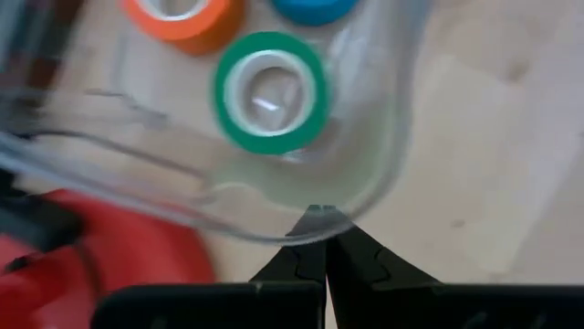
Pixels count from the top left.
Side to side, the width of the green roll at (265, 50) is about 59mm.
